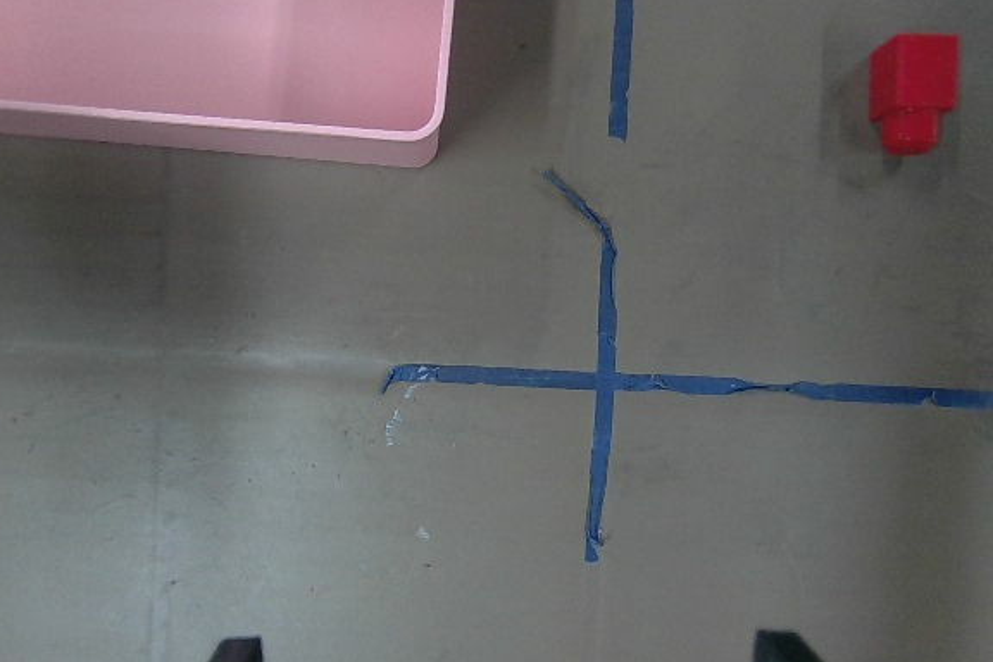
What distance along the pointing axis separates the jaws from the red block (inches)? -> approximately 10.5 inches
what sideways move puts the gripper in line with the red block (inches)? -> right 8.9 inches
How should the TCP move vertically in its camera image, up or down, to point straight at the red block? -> up
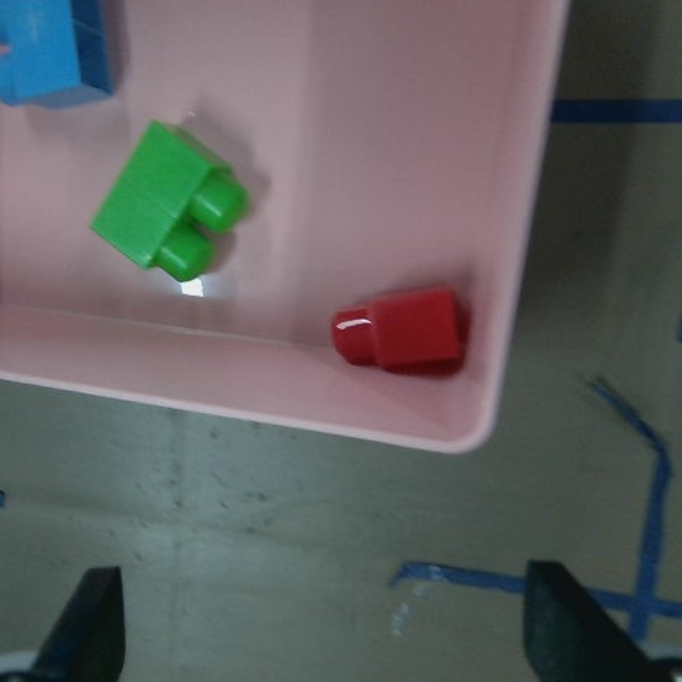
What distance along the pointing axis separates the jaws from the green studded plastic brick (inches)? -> approximately 7.2 inches
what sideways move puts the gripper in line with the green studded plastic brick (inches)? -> left 2.4 inches
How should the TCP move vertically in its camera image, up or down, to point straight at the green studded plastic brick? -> up
